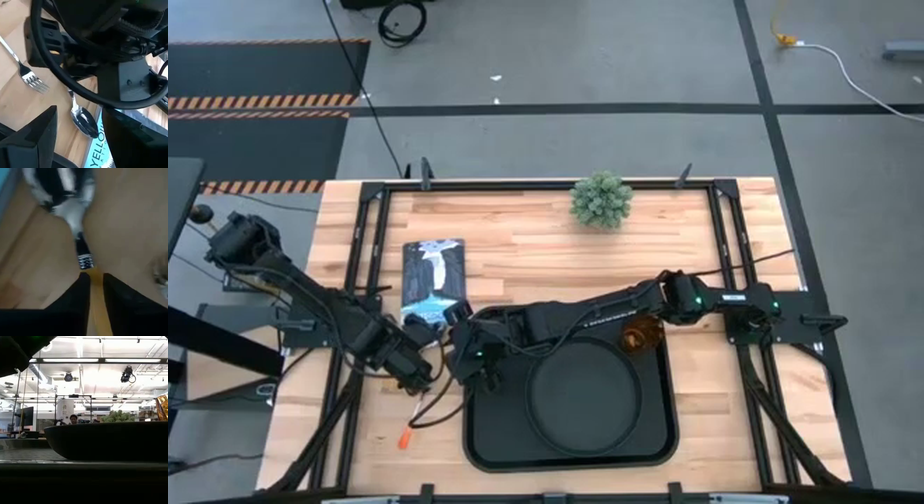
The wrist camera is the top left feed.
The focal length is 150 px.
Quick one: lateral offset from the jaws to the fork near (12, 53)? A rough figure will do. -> left 0.10 metres
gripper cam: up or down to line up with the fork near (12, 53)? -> up
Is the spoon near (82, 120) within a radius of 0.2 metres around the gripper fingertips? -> yes
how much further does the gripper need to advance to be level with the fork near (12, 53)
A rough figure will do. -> 0.15 metres
